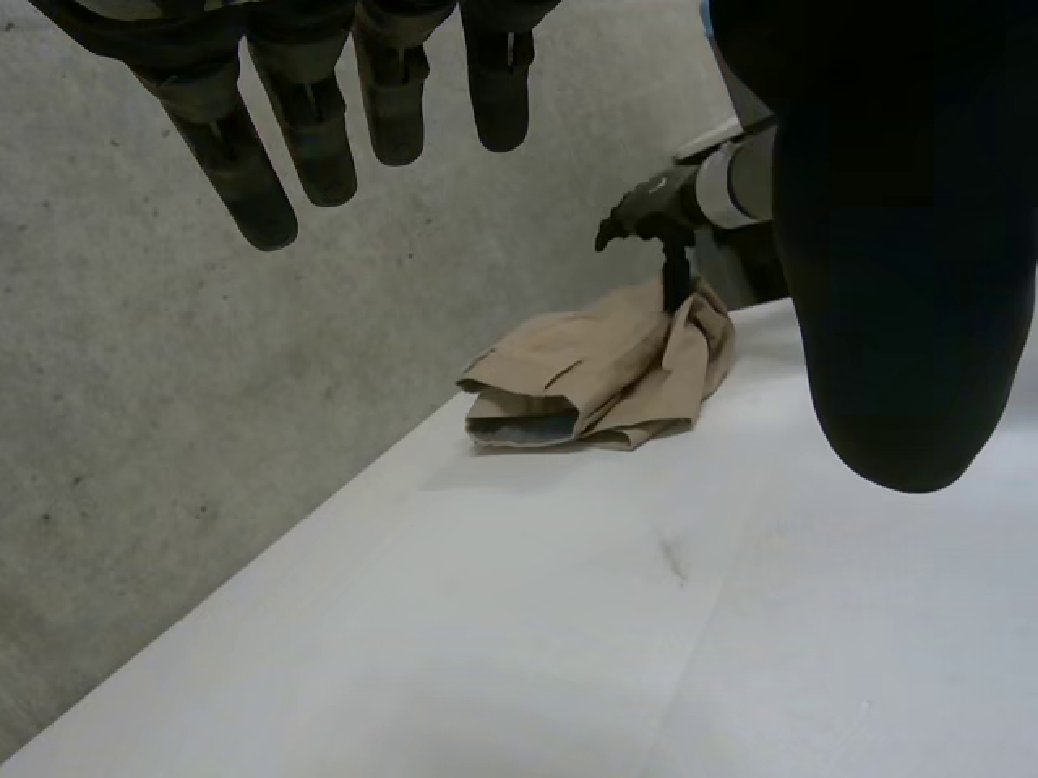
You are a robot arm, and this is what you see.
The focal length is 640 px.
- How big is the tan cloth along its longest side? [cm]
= 26.9
